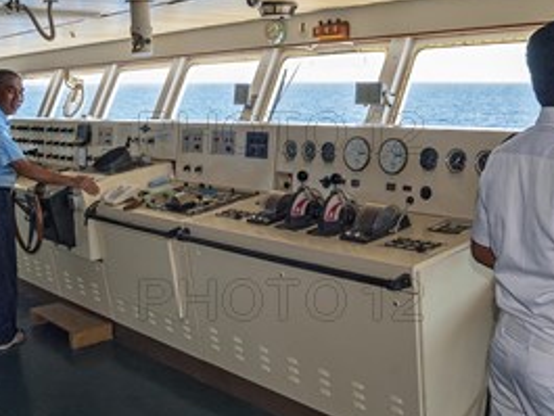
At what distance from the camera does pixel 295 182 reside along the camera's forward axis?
3.51 meters

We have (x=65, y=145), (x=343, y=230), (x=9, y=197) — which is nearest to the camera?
(x=343, y=230)

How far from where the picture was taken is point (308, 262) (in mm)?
2663

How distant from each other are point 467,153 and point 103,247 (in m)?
2.22

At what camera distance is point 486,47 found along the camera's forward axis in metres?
4.84

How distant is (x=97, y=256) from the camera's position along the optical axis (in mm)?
4082

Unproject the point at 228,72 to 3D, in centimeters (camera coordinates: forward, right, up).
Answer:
(732, -48, 140)

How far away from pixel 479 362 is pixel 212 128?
6.90 feet

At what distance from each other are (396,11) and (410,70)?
45 cm

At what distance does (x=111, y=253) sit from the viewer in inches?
157

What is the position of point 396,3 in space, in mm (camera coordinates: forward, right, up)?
(5172, 904, 1531)

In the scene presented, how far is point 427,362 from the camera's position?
2384mm

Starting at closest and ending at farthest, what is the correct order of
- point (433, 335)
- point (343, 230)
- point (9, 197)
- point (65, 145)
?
1. point (433, 335)
2. point (343, 230)
3. point (9, 197)
4. point (65, 145)

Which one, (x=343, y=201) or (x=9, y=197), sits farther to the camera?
(x=9, y=197)

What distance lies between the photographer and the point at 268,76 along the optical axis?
639cm

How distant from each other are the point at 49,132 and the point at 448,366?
13.2 ft

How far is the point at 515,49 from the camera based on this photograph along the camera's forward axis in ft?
15.5

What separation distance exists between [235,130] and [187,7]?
6.52 ft

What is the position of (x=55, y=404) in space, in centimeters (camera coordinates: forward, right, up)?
(341, -105, -95)

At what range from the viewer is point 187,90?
7769 millimetres

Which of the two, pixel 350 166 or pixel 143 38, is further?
pixel 143 38

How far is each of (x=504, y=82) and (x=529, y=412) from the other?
156 inches

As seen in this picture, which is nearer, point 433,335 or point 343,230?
point 433,335
